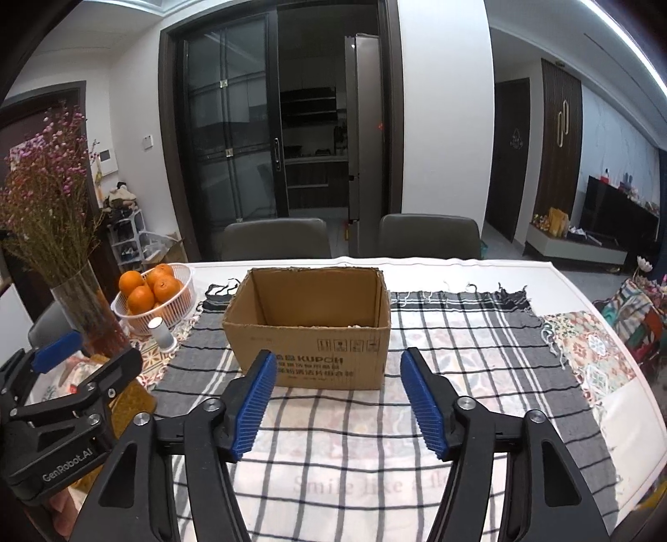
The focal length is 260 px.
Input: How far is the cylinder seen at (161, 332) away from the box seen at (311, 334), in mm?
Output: 367
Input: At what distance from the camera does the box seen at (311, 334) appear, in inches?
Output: 12.8
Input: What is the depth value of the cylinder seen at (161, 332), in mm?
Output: 452
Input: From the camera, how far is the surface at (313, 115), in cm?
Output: 298.0
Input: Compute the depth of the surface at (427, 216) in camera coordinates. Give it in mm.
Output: 815
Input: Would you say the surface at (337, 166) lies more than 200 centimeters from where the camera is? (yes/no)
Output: yes
